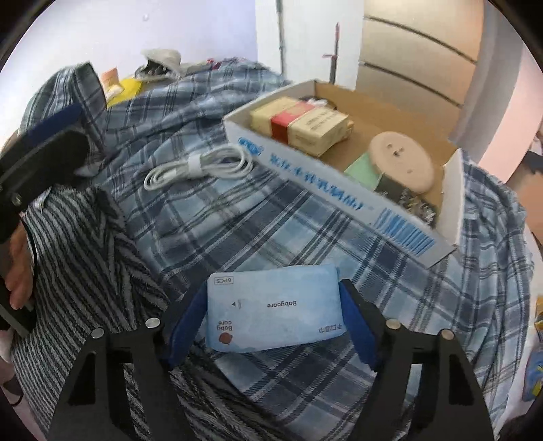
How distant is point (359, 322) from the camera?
0.08 m

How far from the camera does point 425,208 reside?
144mm

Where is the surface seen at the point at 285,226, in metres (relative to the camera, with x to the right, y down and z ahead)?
(0.012, 0.000, 0.169)

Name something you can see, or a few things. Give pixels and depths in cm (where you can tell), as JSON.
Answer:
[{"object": "pale blue wipes packet", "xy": [275, 307], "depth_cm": 10.1}, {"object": "grey striped cloth", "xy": [88, 265]}]

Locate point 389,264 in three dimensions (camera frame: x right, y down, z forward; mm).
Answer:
(95, 31, 147)

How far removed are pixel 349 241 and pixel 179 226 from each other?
142mm

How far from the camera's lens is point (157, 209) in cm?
18.3

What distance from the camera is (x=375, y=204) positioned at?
0.14 meters

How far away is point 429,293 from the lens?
12.9 centimetres

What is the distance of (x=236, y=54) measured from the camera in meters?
2.39

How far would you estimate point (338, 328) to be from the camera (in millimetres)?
97

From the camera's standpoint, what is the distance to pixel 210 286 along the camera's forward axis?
10.6 centimetres

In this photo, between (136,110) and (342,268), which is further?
(136,110)

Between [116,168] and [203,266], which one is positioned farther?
[116,168]

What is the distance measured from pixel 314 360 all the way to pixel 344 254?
82 mm

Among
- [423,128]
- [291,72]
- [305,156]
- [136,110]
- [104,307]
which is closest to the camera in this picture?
[104,307]

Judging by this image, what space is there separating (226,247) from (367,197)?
113 millimetres

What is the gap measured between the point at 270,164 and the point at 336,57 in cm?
115.0
